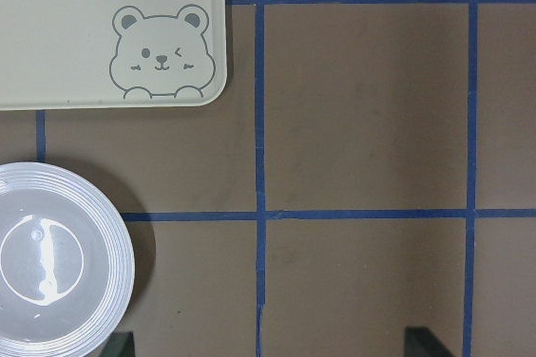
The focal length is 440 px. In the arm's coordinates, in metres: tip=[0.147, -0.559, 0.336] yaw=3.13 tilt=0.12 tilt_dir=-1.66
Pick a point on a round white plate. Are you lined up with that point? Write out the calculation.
Round white plate: at (32, 258)
Where the gripper would land: (243, 235)
Gap right in the image: about -0.235 m
Gap up in the image: about -0.020 m
Image right, in the arm's axes = (cos(yaw), sin(yaw)) = (cos(3.13), sin(3.13)) = (-1.000, 0.012)
Image up, in the arm's axes = (-sin(yaw), cos(yaw)) = (-0.012, -1.000)
Move = gap right * image right + gap up * image up = -0.235 * (-1.000, 0.012) + (-0.020) * (-0.012, -1.000) = (0.235, 0.017) m
Goal = tip + move = (0.147, -0.559) + (0.235, 0.017) = (0.382, -0.542) m
Length of the move = sqrt(0.235^2 + 0.017^2) = 0.236 m
Lined up (within 0.02 m)? 0.236 >= 0.02, so no
